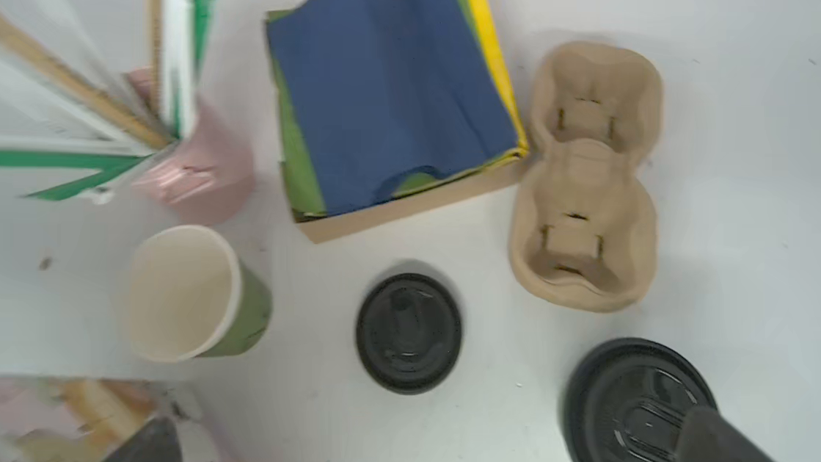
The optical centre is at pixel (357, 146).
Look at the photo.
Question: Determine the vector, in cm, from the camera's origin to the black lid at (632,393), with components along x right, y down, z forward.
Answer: (14.0, 12.4, 28.3)

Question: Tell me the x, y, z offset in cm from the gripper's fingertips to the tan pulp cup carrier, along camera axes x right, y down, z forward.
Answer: (15.3, 1.2, 30.6)

